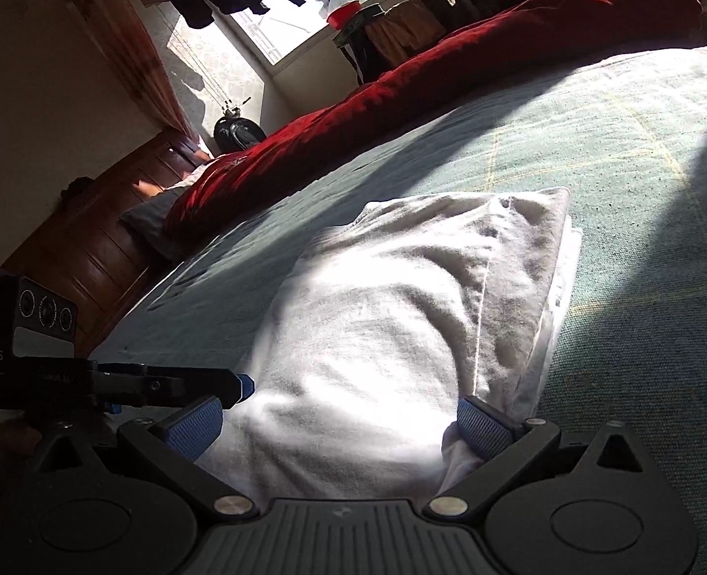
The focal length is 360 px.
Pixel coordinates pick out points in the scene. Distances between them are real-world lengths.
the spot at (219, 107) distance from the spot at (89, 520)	2588 mm
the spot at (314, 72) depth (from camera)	2329 mm
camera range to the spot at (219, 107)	2133 mm
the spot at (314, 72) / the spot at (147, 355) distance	2474 mm
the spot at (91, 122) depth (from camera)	1366 mm
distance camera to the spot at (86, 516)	40 mm
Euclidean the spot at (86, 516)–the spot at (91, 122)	2056 mm
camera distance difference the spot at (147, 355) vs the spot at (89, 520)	472 mm
